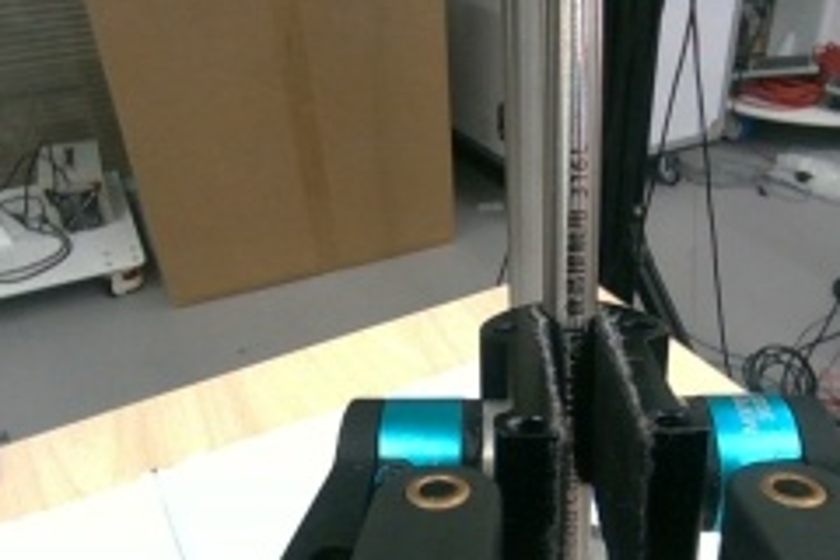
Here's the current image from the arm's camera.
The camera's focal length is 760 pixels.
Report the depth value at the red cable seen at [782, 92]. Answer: roughly 254.8 cm
